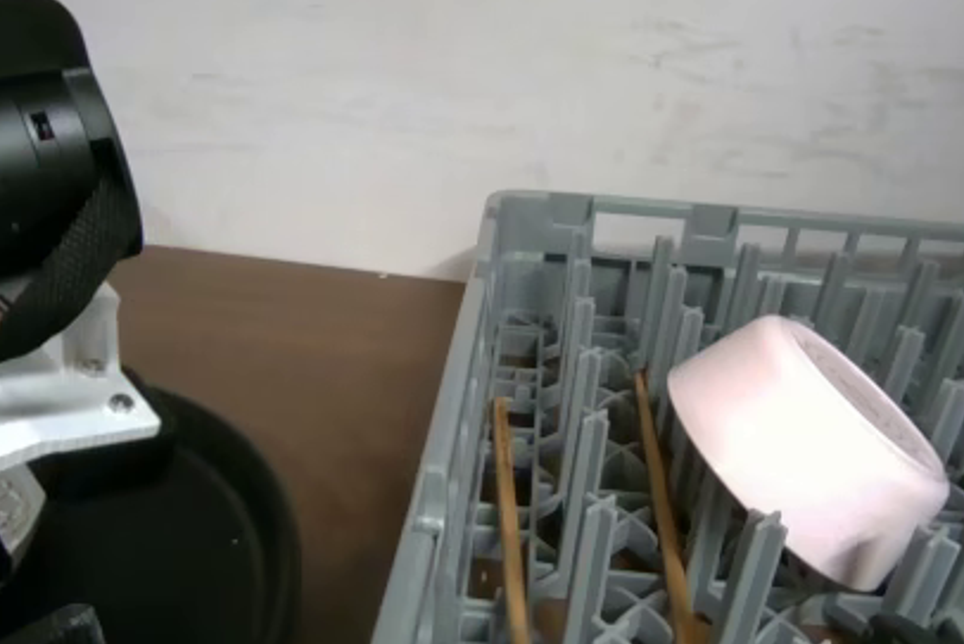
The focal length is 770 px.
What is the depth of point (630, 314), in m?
0.54
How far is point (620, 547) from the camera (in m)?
0.35
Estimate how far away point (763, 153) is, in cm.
55.6
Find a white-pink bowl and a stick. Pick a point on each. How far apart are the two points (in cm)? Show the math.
White-pink bowl: at (813, 447), depth ≈ 27.7 cm
Stick: at (516, 604), depth ≈ 29.9 cm
Gap in the image plane ≈ 12.3 cm
Depth gap = 29.9 - 27.7 = 2.2 cm
Straight-line distance = √(gap in the image plane² + depth gap²) = √(12.3² + 2.2²) = 12.5 cm
